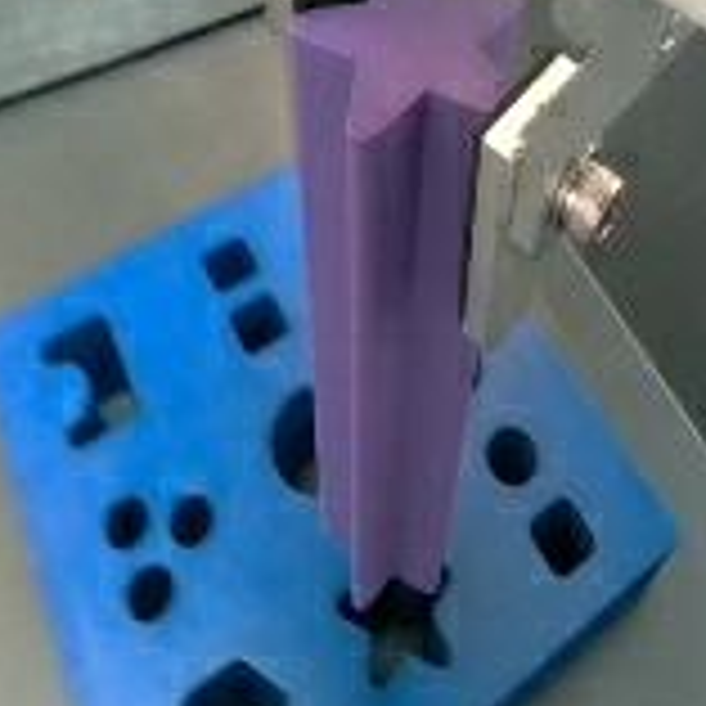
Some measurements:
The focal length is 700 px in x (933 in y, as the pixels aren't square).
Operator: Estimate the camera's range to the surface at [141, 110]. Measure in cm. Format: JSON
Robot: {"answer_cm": 46.9}
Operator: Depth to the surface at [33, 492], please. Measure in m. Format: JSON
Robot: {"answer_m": 0.288}
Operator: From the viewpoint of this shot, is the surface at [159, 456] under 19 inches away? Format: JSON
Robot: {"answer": true}
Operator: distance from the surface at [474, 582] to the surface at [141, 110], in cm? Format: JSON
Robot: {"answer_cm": 33.1}
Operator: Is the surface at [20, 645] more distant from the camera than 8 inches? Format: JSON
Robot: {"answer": true}
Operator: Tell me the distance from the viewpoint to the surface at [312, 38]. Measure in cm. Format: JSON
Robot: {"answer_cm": 12.0}
